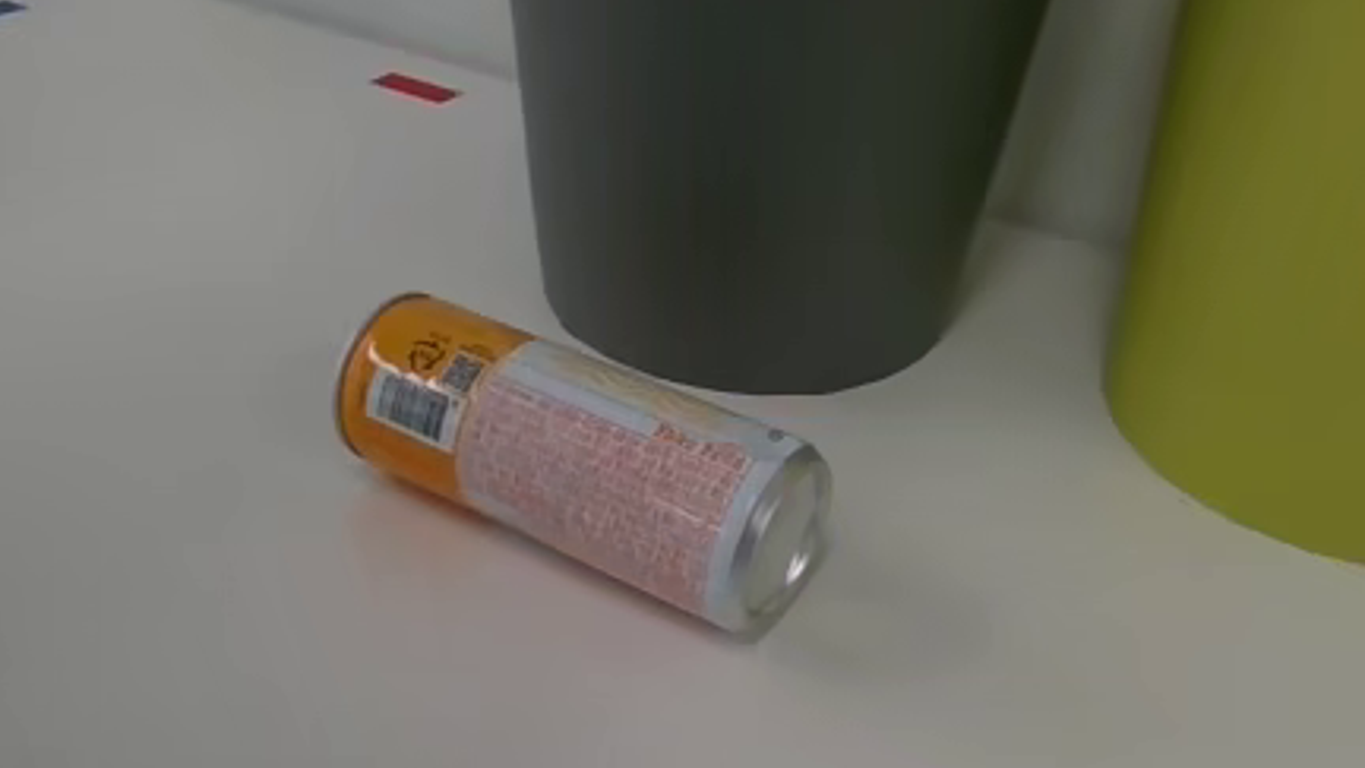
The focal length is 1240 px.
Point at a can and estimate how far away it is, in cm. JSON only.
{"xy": [725, 519], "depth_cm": 29.9}
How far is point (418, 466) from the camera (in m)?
0.340
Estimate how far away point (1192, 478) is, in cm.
39.7
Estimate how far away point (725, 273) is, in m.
0.394
